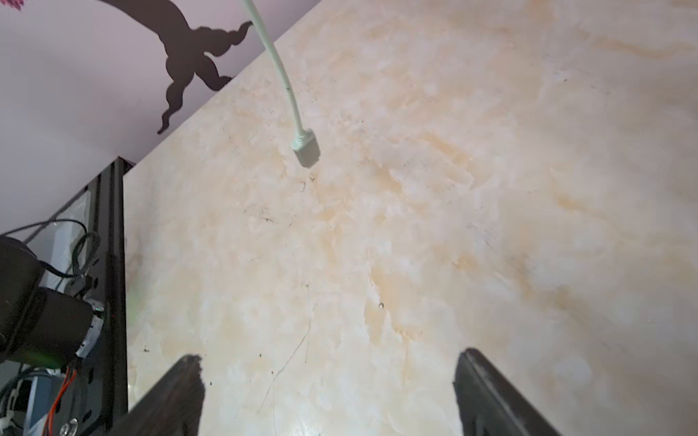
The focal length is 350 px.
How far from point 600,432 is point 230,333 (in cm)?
24.8

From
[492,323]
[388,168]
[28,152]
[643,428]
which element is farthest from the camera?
[28,152]

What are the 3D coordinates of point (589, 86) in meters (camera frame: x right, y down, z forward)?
(0.179, -0.093, 0.261)

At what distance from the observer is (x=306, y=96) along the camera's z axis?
414 millimetres

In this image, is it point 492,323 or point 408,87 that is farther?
point 408,87

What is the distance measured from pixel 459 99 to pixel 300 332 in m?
0.23

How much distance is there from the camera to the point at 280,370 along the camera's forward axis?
26.8cm

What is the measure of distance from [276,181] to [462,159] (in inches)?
7.43

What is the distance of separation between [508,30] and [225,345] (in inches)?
14.45

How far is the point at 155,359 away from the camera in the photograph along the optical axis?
1.066ft

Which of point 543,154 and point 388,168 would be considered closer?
point 543,154

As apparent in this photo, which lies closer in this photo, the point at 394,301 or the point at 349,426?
the point at 349,426

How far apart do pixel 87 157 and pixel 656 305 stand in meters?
0.71

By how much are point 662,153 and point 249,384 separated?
31.1 cm

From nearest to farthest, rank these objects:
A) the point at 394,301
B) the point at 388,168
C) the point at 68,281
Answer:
the point at 394,301
the point at 388,168
the point at 68,281

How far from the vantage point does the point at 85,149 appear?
54.7cm

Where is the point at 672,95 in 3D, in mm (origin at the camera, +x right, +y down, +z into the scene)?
(211, -76, 234)

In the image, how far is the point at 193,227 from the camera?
1.286ft

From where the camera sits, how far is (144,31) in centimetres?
48.7

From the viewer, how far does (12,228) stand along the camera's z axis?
1.853 feet

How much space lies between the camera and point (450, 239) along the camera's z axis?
25.5cm

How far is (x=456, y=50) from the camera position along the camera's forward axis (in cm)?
33.7

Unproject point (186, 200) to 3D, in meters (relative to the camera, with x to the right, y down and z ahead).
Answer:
(-0.203, -0.022, 0.422)
